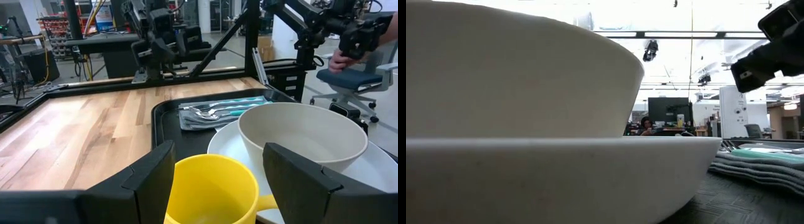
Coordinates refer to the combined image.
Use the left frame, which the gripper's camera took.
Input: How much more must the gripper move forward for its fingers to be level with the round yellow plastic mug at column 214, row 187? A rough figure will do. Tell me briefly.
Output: Approximately 4 inches.
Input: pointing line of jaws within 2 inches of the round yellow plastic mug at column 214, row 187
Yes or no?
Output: No.
